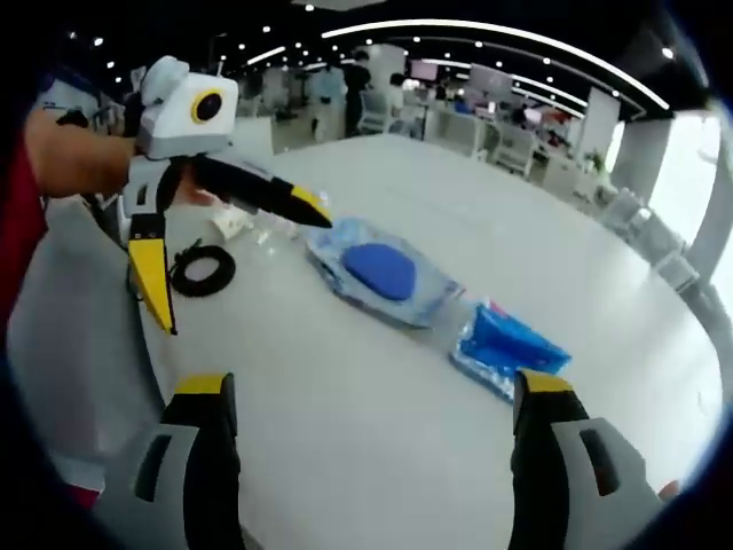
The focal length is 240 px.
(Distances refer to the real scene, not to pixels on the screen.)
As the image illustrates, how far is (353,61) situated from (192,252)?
385.2 cm

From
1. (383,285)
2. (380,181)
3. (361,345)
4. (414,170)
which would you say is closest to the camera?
(361,345)

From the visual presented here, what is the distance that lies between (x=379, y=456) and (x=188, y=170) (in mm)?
292

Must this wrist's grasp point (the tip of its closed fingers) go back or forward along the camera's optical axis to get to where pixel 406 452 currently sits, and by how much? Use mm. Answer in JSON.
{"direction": "forward", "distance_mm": 38}

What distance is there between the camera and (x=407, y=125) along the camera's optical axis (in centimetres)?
293.7

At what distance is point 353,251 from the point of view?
342 millimetres

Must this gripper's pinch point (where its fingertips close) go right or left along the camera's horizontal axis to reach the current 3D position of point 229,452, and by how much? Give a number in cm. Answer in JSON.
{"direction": "left", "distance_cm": 5.4}

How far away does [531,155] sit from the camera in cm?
217.1

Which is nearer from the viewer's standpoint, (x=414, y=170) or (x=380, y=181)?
(x=380, y=181)

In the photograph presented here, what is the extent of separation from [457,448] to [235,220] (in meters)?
0.426

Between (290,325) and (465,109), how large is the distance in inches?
138.96

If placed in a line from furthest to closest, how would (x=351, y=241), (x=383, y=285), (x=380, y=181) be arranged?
1. (x=380, y=181)
2. (x=351, y=241)
3. (x=383, y=285)

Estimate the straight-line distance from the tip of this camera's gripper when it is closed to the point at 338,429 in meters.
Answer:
0.106

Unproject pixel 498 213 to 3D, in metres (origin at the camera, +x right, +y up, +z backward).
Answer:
(0.308, 0.137, -0.522)

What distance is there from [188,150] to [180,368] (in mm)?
222

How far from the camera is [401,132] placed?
2866 millimetres

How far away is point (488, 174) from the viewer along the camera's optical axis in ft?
2.535

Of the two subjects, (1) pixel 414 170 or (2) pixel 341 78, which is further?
(2) pixel 341 78

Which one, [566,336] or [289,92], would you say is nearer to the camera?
[566,336]

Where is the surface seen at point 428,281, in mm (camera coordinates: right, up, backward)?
(75, -14, -313)

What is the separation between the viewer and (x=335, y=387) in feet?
0.689

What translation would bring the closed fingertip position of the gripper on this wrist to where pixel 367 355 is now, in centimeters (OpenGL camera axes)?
(-1.6, -3.3, -11.2)

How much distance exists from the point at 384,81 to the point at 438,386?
359.2 centimetres

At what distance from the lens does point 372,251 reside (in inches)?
13.53

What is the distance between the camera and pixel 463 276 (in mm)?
342

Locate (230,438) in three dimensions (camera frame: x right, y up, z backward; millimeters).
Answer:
(-47, -56, -56)

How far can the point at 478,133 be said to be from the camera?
1.828m
